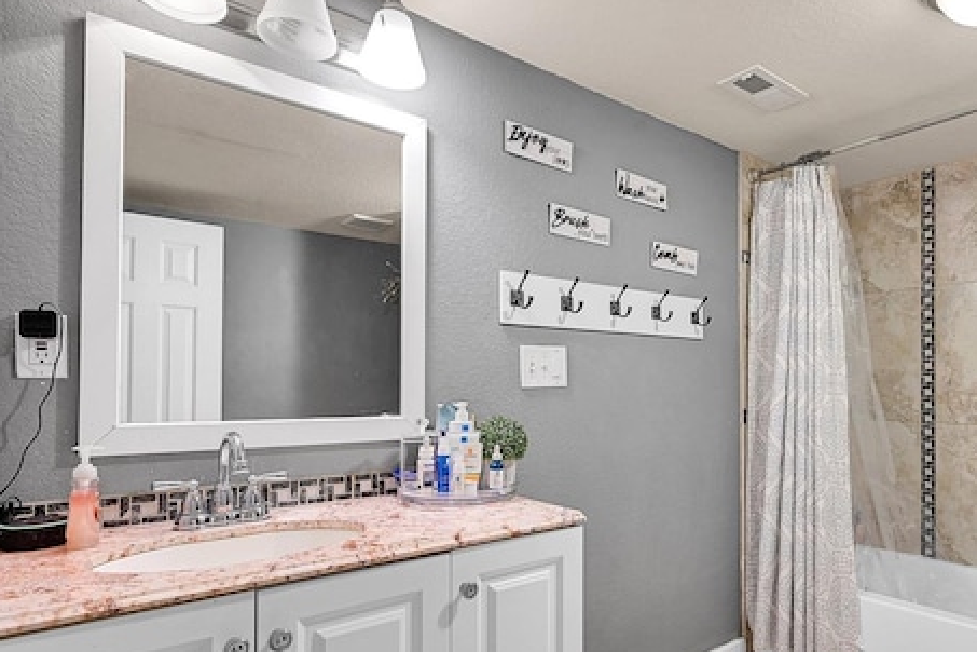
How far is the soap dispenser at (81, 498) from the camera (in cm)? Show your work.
Endpoints: (82, 447), (82, 550)
True size ≈ 20.2 cm
Apparent size = 550 − 447 = 103 px
Focal length ≈ 600 px
Distance = focal length × true size / apparent size = 600 × 20.2 / 103 = 117.7 cm
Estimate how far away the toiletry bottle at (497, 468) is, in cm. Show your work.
Endpoints: (496, 443), (496, 491)
True size ≈ 13.4 cm
Apparent size = 491 − 443 = 48 px
Distance = focal length × true size / apparent size = 600 × 13.4 / 48 = 167.5 cm
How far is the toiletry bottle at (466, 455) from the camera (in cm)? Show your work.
Endpoints: (461, 401), (469, 497)
True size ≈ 25.9 cm
Apparent size = √((469 − 461)² + (497 − 401)²) = 96 px
Distance = focal length × true size / apparent size = 600 × 25.9 / 96 = 161.9 cm
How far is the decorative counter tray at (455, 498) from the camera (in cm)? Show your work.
Endpoints: (397, 494), (513, 497)
True size ≈ 30.8 cm
Apparent size = √((513 − 397)² + (497 − 494)²) = 116 px
Distance = focal length × true size / apparent size = 600 × 30.8 / 116 = 159.3 cm
